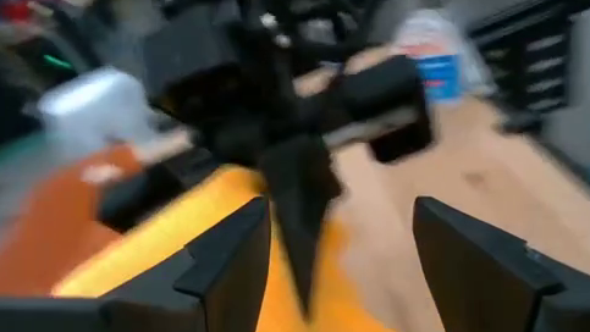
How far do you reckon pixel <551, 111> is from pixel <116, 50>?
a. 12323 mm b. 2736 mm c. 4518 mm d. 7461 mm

c

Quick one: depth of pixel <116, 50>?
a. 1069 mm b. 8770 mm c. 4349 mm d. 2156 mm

c

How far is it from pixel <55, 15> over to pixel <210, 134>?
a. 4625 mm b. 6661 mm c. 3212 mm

a

